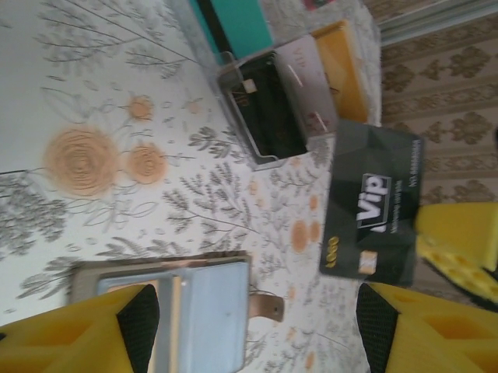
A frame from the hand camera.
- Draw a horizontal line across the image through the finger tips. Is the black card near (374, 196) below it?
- No.
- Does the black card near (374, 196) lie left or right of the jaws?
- Right.
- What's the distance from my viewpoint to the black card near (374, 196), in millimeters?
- 163 mm.
